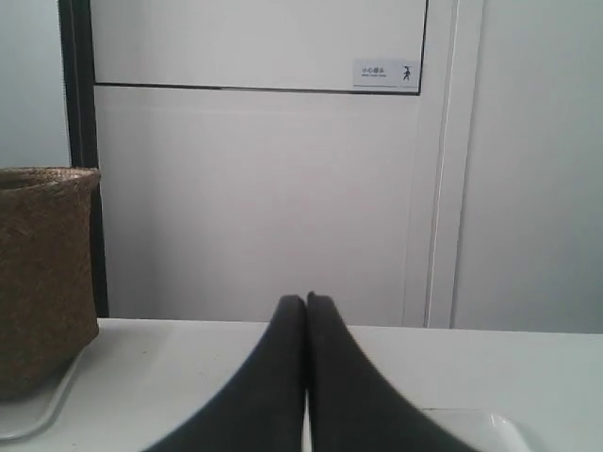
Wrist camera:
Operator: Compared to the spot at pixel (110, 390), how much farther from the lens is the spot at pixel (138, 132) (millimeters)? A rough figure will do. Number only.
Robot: 502
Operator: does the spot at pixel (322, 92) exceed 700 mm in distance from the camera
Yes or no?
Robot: Yes.
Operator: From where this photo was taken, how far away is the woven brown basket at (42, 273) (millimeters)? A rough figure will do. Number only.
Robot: 532
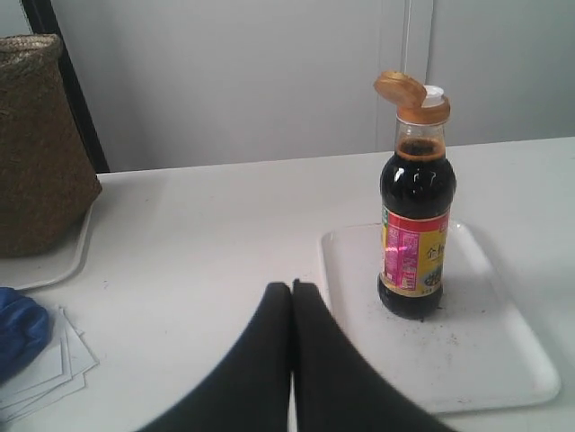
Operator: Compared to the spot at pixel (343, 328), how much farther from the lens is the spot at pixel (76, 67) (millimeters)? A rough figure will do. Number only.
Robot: 629
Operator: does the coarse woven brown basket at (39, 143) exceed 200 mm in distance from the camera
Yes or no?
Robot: Yes.
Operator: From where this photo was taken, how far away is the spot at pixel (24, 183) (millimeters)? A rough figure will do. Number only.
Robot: 541
